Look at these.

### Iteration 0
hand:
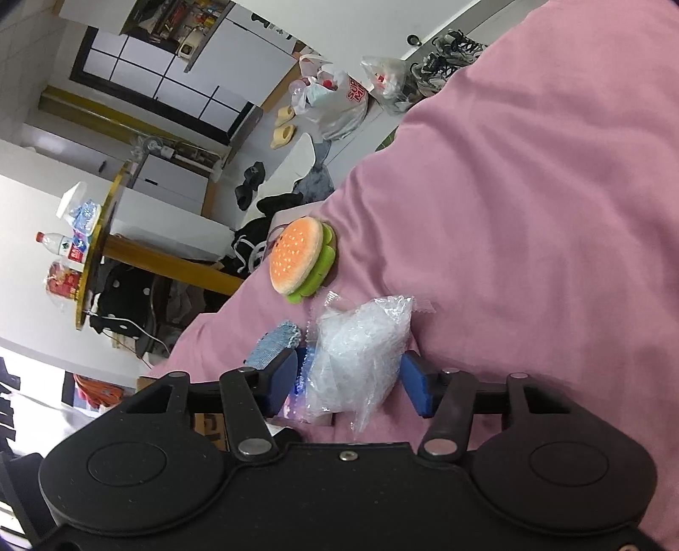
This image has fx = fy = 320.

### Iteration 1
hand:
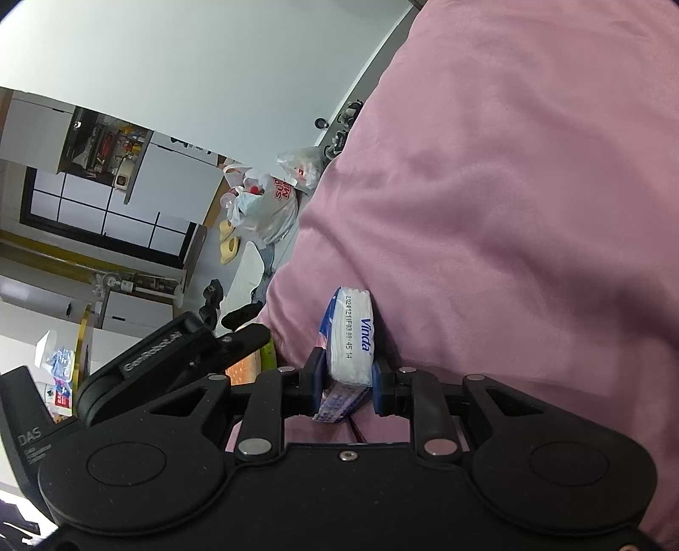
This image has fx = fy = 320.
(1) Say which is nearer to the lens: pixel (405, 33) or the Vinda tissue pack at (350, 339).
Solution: The Vinda tissue pack at (350, 339).
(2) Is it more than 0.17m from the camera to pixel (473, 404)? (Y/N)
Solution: N.
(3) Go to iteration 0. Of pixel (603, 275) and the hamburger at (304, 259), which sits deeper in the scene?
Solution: The hamburger at (304, 259).
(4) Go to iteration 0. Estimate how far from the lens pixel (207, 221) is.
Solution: 1.65m.
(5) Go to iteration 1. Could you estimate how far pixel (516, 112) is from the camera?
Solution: 0.11m.
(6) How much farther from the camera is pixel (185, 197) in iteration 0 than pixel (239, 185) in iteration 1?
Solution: 1.23m.
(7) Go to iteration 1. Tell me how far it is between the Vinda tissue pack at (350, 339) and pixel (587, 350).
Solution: 0.09m.
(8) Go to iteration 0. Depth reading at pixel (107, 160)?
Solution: 2.09m.
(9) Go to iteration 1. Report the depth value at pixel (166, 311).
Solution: 2.50m.
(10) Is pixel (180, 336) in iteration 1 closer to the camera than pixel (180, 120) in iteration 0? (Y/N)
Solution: Y.
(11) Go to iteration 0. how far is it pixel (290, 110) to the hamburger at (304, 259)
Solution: 1.76m.
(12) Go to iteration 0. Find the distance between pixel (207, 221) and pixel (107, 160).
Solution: 1.64m.
